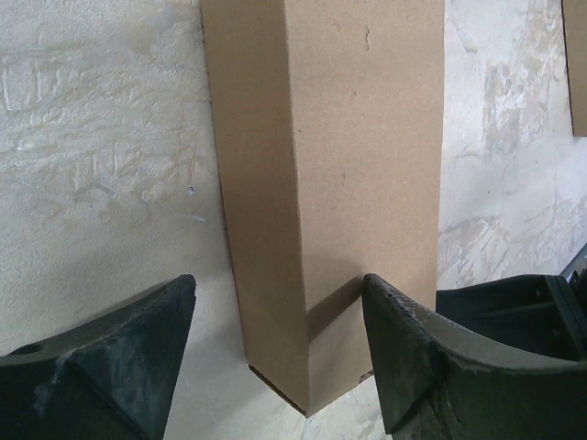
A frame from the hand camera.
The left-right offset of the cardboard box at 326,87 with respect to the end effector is 1.8 centimeters right.
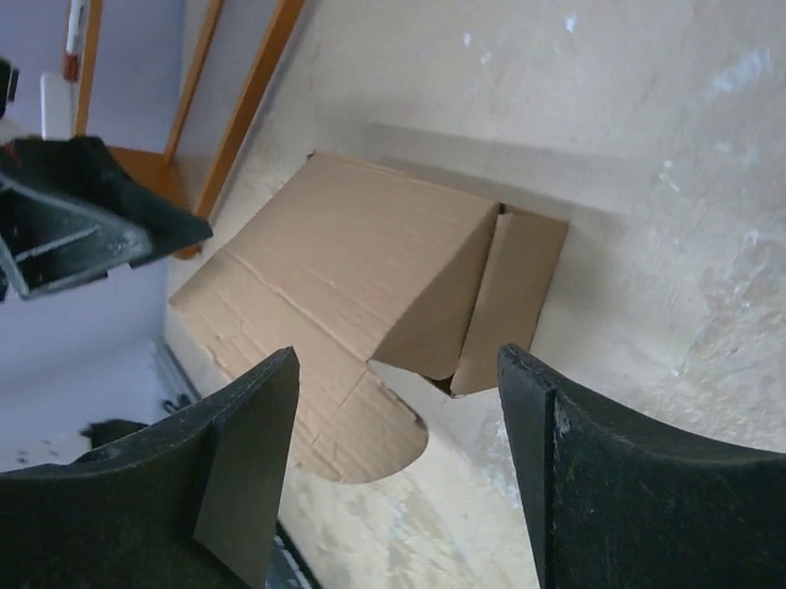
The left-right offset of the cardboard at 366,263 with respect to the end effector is 1.5 centimeters left.
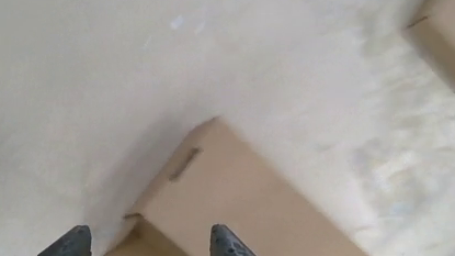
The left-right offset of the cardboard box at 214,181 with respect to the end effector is 3.6 centimeters right.
